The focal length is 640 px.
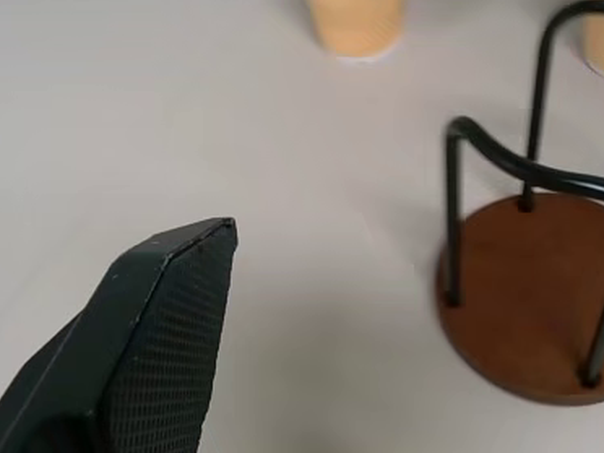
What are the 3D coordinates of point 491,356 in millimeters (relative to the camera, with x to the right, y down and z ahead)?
(76, 52, 254)

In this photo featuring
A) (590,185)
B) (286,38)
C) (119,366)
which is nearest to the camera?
(119,366)

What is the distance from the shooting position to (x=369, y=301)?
0.291m

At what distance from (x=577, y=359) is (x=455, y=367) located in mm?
49

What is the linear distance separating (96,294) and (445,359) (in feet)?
0.719

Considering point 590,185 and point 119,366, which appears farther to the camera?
point 590,185

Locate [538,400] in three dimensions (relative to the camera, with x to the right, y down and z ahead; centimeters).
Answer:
(9.3, 6.8, 24.7)

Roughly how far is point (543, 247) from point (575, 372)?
0.059m

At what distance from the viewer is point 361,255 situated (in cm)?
30.6

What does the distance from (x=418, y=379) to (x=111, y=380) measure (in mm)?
220

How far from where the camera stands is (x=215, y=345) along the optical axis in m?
0.096

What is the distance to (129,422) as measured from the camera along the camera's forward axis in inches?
2.64

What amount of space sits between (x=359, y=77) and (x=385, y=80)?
0.017 m

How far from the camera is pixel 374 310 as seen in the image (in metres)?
0.288

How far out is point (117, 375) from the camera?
0.213ft

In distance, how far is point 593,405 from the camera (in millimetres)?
247

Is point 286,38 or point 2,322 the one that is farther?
point 286,38

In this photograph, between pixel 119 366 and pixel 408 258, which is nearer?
pixel 119 366

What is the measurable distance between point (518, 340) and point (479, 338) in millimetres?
16

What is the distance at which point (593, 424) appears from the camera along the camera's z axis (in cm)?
24.3

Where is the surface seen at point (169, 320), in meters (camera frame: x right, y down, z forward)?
(-0.015, 0.011, 0.077)

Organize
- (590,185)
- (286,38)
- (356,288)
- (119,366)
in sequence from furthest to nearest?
(286,38) > (356,288) > (590,185) > (119,366)

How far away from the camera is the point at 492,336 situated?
0.259 metres
